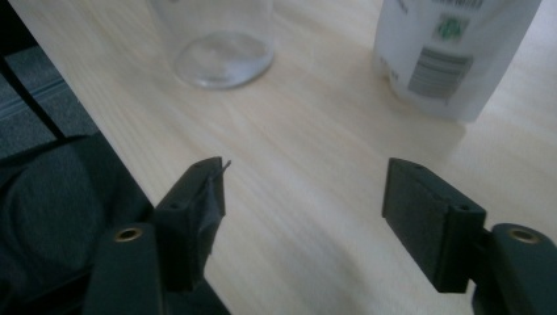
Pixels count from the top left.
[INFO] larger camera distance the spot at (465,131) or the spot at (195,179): The spot at (465,131).
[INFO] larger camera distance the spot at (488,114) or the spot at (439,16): The spot at (488,114).
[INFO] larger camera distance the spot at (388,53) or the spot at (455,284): The spot at (388,53).
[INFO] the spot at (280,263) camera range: 128 millimetres.
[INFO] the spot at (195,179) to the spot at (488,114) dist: 187 millimetres.
